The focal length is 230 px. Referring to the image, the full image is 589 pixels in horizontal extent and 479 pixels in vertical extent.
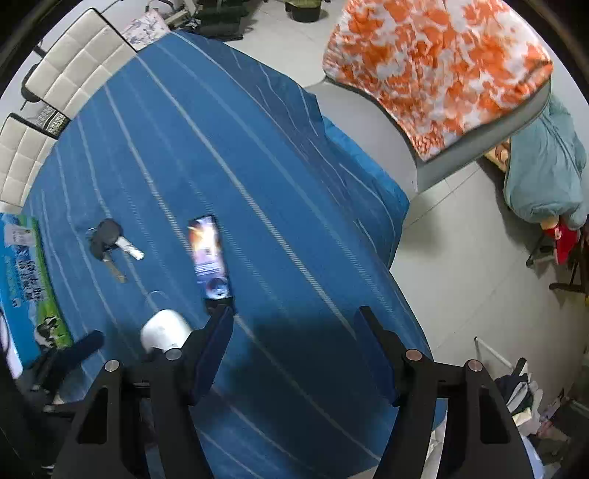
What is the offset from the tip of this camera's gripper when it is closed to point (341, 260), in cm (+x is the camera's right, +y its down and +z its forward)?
(3.8, -2.8, 4.8)

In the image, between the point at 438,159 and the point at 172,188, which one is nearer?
the point at 172,188

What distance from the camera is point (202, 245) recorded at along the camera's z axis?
0.567ft

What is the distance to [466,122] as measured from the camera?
26.5 centimetres

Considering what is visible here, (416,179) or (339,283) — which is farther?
(416,179)

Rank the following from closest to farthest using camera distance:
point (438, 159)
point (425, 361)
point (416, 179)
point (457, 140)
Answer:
point (425, 361) → point (457, 140) → point (438, 159) → point (416, 179)

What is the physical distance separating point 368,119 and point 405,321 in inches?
19.27

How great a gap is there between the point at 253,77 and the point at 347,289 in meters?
0.40

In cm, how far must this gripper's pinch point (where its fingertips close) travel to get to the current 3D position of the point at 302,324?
5.5

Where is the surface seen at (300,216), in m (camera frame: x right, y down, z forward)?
(0.007, -0.027, 0.179)

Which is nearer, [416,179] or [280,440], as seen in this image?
[280,440]

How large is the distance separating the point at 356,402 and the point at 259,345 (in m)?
0.11

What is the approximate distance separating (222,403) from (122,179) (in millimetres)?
257

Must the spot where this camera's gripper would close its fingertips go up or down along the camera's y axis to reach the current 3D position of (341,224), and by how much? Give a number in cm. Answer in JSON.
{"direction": "up", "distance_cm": 5.7}

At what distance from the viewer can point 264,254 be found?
0.18 metres

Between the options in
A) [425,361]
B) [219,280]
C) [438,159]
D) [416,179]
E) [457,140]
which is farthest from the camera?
[416,179]

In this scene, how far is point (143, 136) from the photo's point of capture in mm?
187

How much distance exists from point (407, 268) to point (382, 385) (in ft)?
3.08

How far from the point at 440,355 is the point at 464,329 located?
188 millimetres

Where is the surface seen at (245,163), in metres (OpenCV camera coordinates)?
(-0.039, -0.074, 0.181)

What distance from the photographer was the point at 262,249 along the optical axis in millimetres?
180

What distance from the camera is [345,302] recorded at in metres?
0.18

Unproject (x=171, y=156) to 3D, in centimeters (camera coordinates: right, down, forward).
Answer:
(-11.7, -9.2, 18.5)

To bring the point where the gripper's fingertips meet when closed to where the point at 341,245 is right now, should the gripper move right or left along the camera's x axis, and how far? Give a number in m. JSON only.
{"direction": "right", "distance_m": 0.038}

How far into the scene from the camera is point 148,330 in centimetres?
16.6

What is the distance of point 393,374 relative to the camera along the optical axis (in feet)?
0.21

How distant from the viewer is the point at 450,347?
88.3 centimetres
